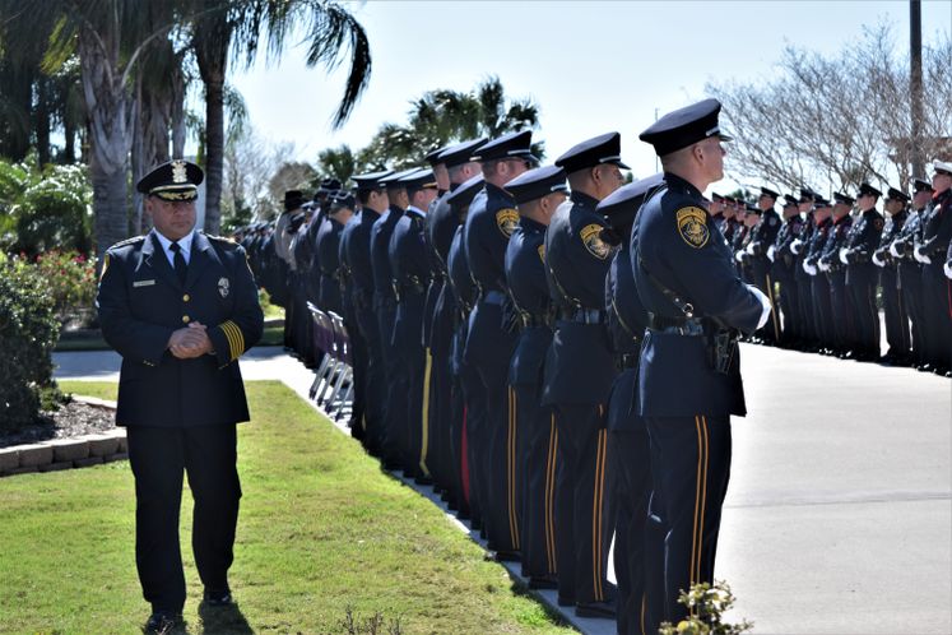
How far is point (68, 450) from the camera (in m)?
10.859
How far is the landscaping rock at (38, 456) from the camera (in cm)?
1060.9
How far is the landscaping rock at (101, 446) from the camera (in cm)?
1110.9
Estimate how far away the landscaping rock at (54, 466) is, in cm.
1076.6
